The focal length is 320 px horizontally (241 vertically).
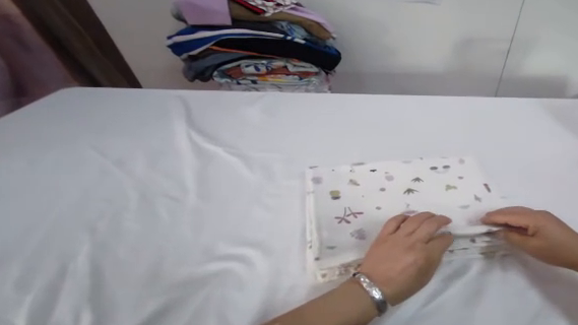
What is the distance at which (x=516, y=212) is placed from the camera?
13.07 inches

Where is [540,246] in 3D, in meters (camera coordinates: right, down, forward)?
(0.271, 0.131, 0.285)

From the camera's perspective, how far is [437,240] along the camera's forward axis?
0.329 m

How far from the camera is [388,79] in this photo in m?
1.336

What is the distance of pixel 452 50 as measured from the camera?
46.61 inches

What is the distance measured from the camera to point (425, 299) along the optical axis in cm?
36.2

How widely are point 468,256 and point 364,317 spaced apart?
7.36 inches

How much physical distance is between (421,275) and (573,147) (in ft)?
1.780

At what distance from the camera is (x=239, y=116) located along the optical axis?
2.712ft

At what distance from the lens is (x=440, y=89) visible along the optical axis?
1358mm

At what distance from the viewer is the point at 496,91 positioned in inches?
51.58

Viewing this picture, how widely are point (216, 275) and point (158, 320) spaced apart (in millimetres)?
71

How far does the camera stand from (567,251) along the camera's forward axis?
264mm

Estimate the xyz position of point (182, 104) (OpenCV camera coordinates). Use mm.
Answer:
(-222, -182, 903)

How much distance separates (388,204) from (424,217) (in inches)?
5.00

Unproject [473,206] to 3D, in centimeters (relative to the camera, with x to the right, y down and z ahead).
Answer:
(26.5, 9.2, 41.8)

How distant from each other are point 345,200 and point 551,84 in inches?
64.09

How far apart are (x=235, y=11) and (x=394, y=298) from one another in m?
1.018
